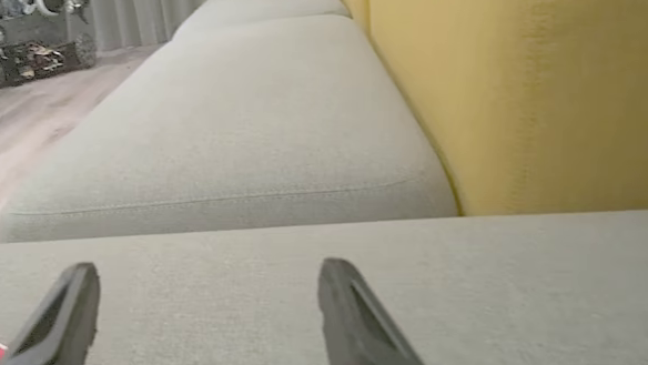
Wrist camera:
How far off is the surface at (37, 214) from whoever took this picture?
Approximately 60.4 cm.
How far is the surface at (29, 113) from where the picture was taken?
Approximately 236.5 cm.
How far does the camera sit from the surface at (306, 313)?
Approximately 32.9 cm.
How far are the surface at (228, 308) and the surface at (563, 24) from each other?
Approximately 36.2 cm.
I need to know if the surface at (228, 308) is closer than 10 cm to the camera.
No.
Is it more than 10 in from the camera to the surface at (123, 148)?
Yes.
